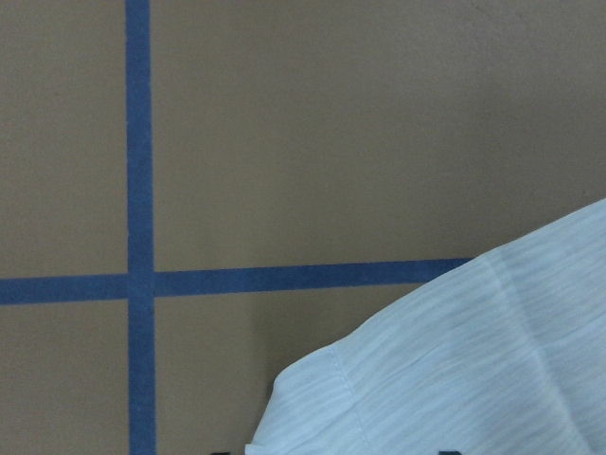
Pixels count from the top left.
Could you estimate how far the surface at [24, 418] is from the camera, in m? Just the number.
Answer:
0.164
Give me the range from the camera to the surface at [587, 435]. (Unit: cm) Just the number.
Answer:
19.5
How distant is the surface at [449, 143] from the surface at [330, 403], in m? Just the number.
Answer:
0.126
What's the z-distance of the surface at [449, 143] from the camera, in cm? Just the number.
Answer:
20.3
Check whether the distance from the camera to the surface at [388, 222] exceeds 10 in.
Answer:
No.
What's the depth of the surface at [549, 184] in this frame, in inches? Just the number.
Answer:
8.2
